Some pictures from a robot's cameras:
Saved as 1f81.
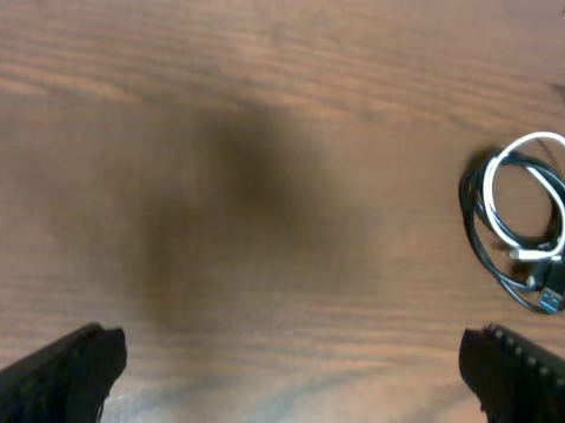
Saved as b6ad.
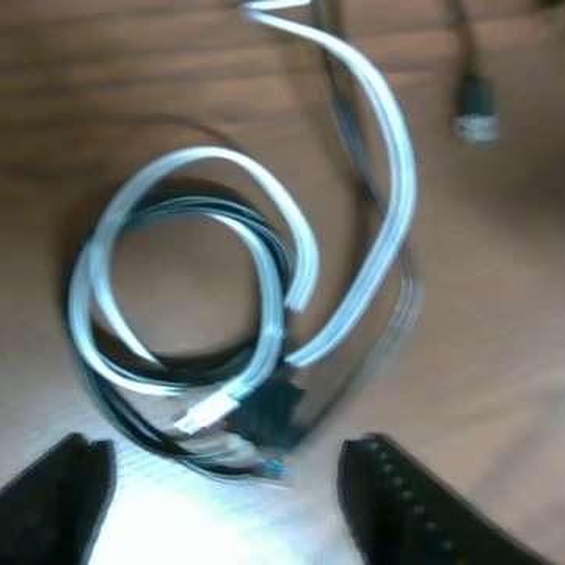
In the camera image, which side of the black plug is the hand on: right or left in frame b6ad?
left
